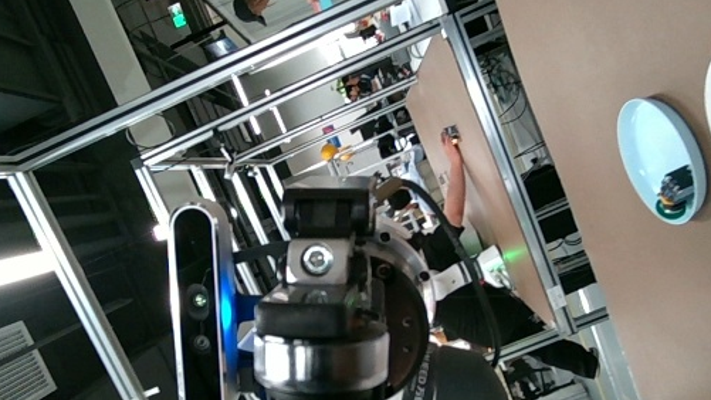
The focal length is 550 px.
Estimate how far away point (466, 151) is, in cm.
247.8
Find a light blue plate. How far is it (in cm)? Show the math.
Location: (657, 142)
Edge pixels: (640, 99), (686, 222)
Size in pixels = √((686 − 640)² + (222 − 99)²) = 131 px
True size ≈ 17.6 cm
Depth = focal length × true size ÷ size in pixels = 550 × 17.6 ÷ 131 = 73.9 cm
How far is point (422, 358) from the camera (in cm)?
27.7
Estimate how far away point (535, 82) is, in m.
1.176
